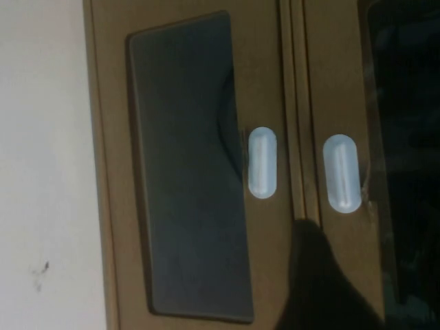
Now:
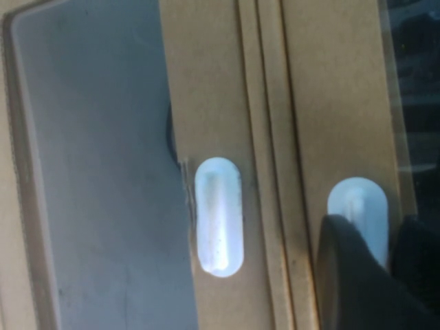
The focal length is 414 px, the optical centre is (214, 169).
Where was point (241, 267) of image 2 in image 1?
[274, 193]
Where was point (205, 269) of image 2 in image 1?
[252, 194]
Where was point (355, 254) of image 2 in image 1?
on the gripper
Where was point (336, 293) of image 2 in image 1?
on the gripper
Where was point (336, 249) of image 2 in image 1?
on the gripper
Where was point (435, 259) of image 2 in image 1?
on the gripper
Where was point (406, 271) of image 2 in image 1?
on the gripper
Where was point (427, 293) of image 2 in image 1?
on the gripper
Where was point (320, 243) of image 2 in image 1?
on the gripper
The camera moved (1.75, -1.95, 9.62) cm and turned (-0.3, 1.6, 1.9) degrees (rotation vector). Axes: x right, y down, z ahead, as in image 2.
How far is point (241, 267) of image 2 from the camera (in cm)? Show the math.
Same point in image 1: (274, 193)
Lens distortion: small
Corrected for the turn = (274, 193) rotated by (0.3, -1.6, -1.9) degrees = (263, 189)
Disparity in y = 189 - 267 = -78 px
Pixels from centre = 189 - 169 = 20 px
Depth = (focal length * move down - pixels from centre * move ahead) / disparity = (414 * (-1.95) - 20 * 9.62) / (-78) = (-807.3 - 192.4) / (-78) = -999.7 / (-78) = 12.8 cm
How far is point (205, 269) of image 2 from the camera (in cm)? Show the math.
Same point in image 1: (252, 194)
Lens distortion: small
Corrected for the turn = (252, 194) rotated by (0.3, -1.6, -1.9) degrees = (241, 191)
Disparity in y = 191 - 269 = -78 px
Pixels from centre = 191 - 169 = 22 px
Depth = (focal length * move down - pixels from centre * move ahead) / disparity = (414 * (-1.95) - 22 * 9.62) / (-78) = (-807.3 - 211.64) / (-78) = -1018.94 / (-78) = 13.1 cm
